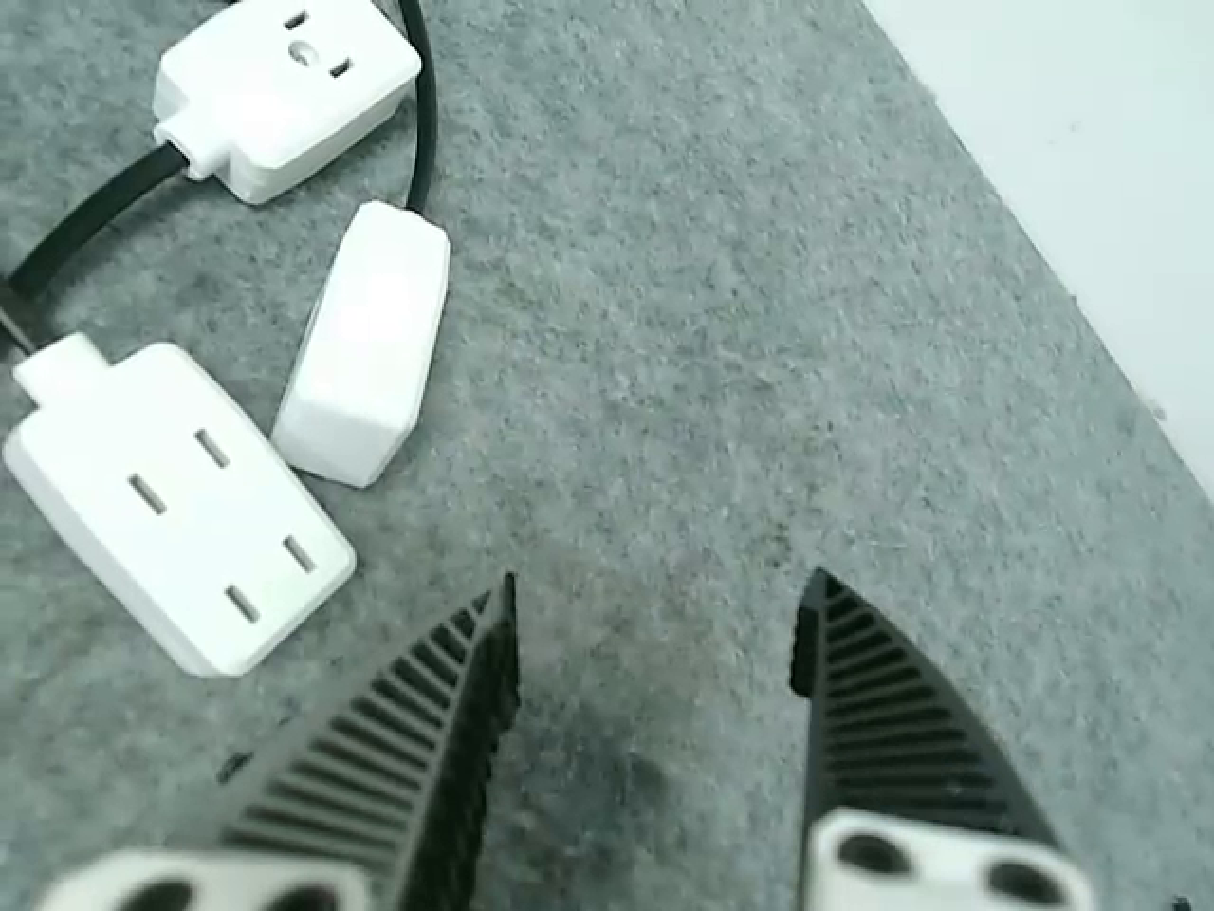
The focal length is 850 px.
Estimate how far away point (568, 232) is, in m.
0.231
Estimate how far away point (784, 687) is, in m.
0.229
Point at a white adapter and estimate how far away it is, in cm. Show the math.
Position in the image: (137, 456)
Edges: (41, 352), (292, 628)
Size in pixels = √((292 − 41)² + (628 − 352)²) = 373 px
Real size ≈ 5.7 cm
Distance from the camera = focal length × real size / size in pixels = 850 × 5.7 / 373 = 13.0 cm
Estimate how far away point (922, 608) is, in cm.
27.6
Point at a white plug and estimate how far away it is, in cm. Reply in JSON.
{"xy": [351, 403], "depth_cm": 14.6}
